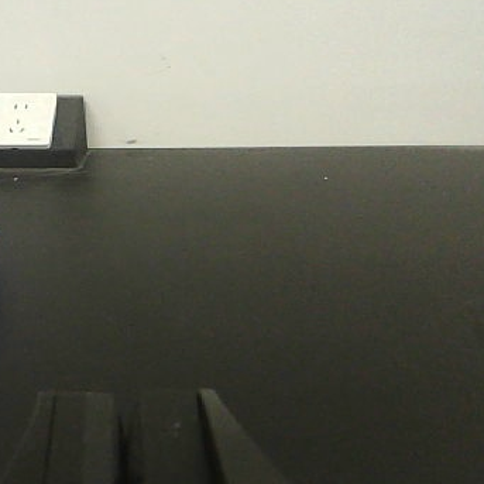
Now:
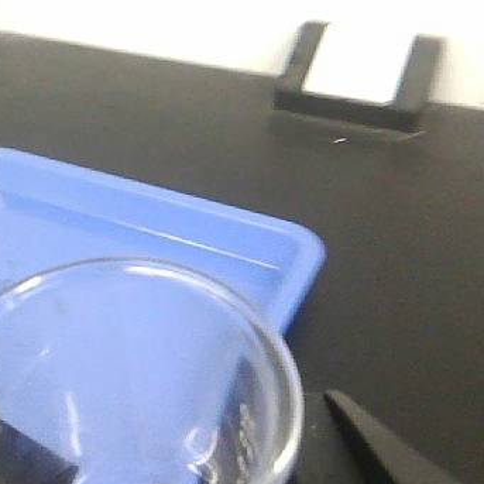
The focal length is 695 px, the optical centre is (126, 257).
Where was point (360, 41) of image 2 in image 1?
[18, 104]
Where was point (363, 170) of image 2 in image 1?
[34, 194]
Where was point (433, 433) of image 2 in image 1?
[92, 336]
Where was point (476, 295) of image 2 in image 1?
[124, 251]
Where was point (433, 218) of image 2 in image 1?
[91, 213]
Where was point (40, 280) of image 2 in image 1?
out of view
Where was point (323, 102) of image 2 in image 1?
out of view
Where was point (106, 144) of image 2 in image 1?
out of view
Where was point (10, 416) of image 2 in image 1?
out of view
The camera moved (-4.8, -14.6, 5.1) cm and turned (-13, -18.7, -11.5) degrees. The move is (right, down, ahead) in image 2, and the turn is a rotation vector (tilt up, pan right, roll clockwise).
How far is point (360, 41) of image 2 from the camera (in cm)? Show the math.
Match in image 1: (18, 104)
Lens distortion: small
Corrected for the turn = (18, 104) rotated by (13, 18.7, 11.5) degrees = (300, -73)
Parallax in y = -73 − 41 = -114 px
Pixels from centre = -73 − 257 = -330 px
Depth = (focal length × move down − pixels from centre × move ahead) ÷ parallax = (695 × (-14.6) − (-330) × 5.1) ÷ (-114) = (-10147 − (-1683)) ÷ (-114) = -8464 ÷ (-114) = 74.2 cm
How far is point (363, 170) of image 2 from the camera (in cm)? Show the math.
Match in image 1: (34, 194)
Lens distortion: small
Corrected for the turn = (34, 194) rotated by (13, 18.7, 11.5) degrees = (296, 32)
Parallax in y = 32 − 170 = -138 px
Pixels from centre = 32 − 257 = -225 px
Depth = (focal length × move down − pixels from centre × move ahead) ÷ parallax = (695 × (-14.6) − (-225) × 5.1) ÷ (-138) = (-10147 − (-1147.5)) ÷ (-138) = -8999.5 ÷ (-138) = 65.2 cm
